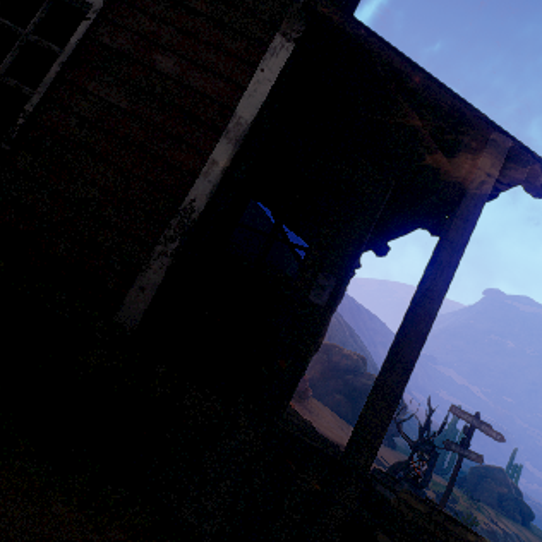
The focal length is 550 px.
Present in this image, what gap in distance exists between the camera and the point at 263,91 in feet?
14.2

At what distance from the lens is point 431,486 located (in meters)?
38.6

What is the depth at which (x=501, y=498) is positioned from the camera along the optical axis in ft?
162

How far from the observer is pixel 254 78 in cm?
430

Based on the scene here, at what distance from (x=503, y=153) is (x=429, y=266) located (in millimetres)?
1050

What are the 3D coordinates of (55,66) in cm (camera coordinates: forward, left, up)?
(408, 175, 166)

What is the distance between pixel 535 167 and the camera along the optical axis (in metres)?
4.54

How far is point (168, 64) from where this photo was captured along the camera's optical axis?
13.9 ft

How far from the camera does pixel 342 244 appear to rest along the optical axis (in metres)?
4.82

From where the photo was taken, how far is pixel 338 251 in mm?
4811

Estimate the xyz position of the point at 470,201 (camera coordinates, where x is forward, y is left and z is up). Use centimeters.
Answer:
(429, -145, 55)

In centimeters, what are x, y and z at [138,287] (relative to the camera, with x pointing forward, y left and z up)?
(403, 100, -11)

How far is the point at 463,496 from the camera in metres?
40.1
